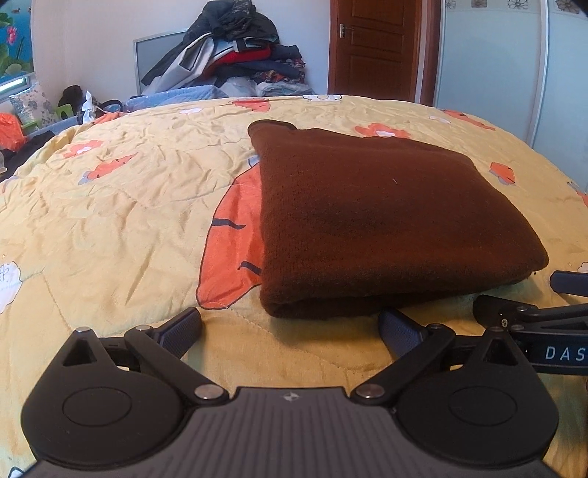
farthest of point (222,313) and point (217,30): Point (217,30)
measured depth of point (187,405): 57 mm
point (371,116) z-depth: 502 mm
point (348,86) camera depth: 2198 mm
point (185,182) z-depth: 270 mm
